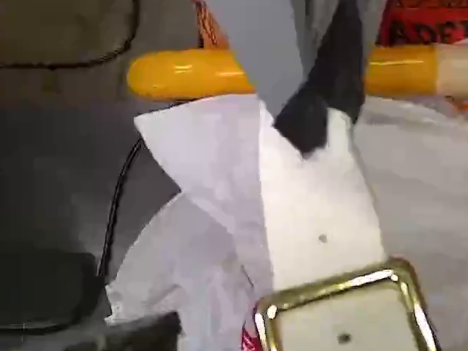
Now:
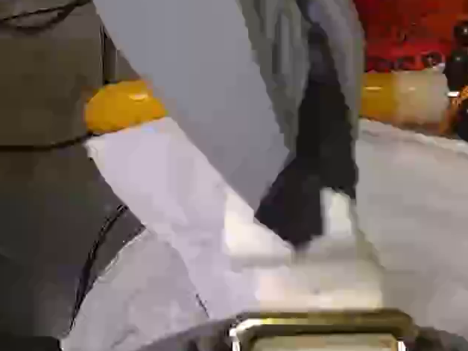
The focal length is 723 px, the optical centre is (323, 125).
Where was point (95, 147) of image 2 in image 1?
[139, 118]
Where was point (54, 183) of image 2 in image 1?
[84, 102]
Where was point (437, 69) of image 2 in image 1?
out of view
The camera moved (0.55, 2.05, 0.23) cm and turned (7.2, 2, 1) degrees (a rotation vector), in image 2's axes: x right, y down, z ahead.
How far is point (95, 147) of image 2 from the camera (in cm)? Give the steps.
Match in image 1: (139, 118)
Lens distortion: small
Without the rotation = (139, 118) rotated by (-7.2, -2, -1) degrees = (111, 213)
Disparity in y = 213 - 147 = 66 px
Pixels from centre = 213 - 125 = 88 px
Depth = (focal length · move down - pixels from centre · move ahead) / disparity = (723 · 2.05 - 88 · 0.23) / 66 = (1482.15 - 20.24) / 66 = 1461.91 / 66 = 22.2 cm
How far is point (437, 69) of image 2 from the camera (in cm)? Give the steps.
Match in image 1: out of view, so can't triangulate
Estimated depth ≈ 25.3 cm
